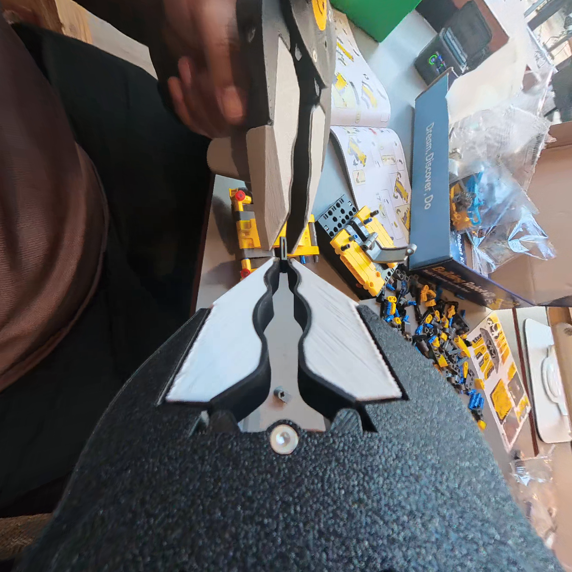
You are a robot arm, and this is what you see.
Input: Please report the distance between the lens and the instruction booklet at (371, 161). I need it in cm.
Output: 31.7 cm
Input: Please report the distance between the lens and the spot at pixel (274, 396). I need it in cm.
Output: 20.8 cm
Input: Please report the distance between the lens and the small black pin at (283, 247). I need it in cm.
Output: 15.8 cm
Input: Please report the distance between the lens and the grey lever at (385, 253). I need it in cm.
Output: 24.8 cm
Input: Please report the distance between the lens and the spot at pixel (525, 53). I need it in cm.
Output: 24.8 cm
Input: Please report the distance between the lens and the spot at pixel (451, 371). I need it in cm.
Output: 32.9 cm
